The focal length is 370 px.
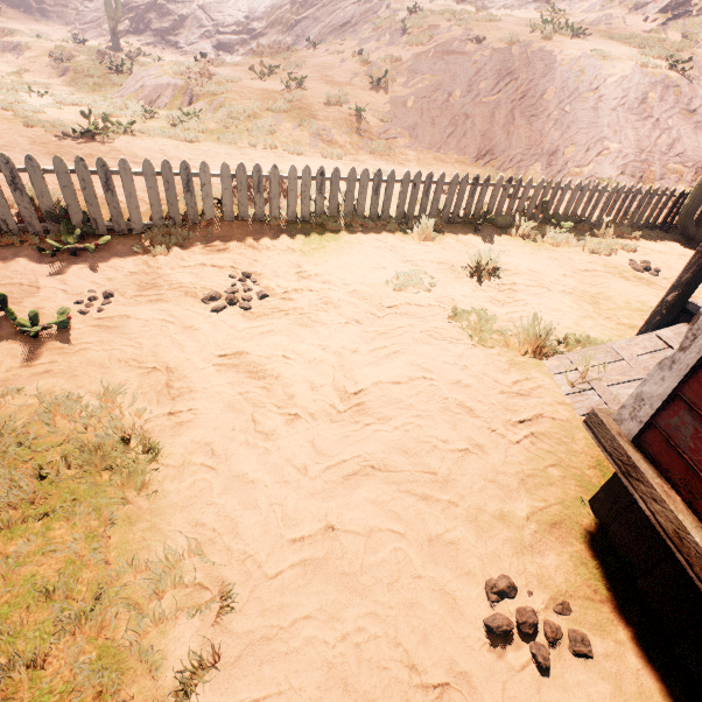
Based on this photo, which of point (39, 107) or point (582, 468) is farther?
point (39, 107)

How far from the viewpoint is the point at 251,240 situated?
5586mm

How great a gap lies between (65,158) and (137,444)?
7630 mm

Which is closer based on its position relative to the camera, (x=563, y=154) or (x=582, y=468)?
(x=582, y=468)

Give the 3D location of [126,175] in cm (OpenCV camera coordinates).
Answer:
(-304, -238, 504)

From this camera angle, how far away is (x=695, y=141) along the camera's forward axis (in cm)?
1111

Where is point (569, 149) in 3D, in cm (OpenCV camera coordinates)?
(657, -604, 1106)

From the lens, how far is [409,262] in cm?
549

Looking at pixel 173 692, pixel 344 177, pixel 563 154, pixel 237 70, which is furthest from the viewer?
pixel 237 70

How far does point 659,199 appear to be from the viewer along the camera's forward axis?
8.48 metres

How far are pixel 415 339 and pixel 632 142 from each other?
12.1 meters

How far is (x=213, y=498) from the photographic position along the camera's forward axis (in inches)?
99.6

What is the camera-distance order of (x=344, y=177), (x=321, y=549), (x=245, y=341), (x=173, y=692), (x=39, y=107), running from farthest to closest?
(x=39, y=107) → (x=344, y=177) → (x=245, y=341) → (x=321, y=549) → (x=173, y=692)

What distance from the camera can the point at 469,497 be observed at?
8.63 feet

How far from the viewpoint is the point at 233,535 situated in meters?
2.39

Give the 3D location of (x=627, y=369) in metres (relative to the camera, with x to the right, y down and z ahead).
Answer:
(2.63, 0.17, 3.52)

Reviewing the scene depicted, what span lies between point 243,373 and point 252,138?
9813 mm

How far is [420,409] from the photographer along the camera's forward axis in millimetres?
3141

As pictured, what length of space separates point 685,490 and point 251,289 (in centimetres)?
436

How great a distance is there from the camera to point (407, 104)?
12933 mm

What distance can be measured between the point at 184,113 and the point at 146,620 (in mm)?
12967

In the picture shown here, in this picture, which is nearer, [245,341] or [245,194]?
[245,341]

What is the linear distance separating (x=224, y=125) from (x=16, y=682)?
1268 centimetres
